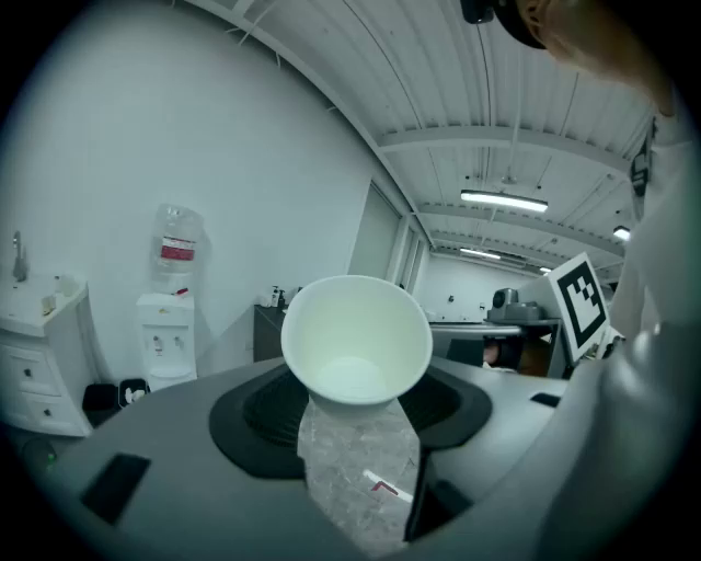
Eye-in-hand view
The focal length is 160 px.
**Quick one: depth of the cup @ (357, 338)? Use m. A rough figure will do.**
Roughly 0.09 meters from the viewpoint.

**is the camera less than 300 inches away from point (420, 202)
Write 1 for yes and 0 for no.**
1

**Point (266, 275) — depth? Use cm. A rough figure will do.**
It's 122 centimeters away.

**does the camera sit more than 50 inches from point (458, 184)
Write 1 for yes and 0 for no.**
1

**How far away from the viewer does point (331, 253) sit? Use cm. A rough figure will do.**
Point (331, 253) sits about 174 centimeters away.

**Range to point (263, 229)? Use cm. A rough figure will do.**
Approximately 112 centimeters.

